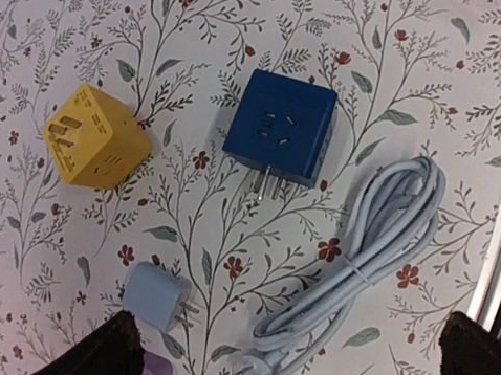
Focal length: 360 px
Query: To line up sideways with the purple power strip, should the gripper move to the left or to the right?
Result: Left.
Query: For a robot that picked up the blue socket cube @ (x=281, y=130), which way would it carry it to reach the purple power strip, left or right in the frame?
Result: Left.
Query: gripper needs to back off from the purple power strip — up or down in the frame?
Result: Up.
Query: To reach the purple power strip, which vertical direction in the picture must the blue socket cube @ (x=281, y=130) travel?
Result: Down.
